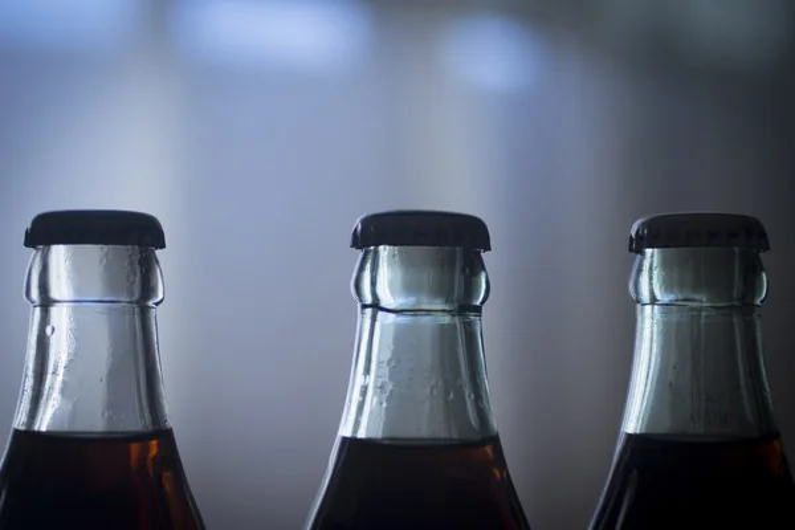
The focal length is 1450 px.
Taking its longest dimension, the black bottle cap at (96, 228) measures about 0.032m.
The distance from the camera to the black bottle cap at (96, 228) is 0.338m.
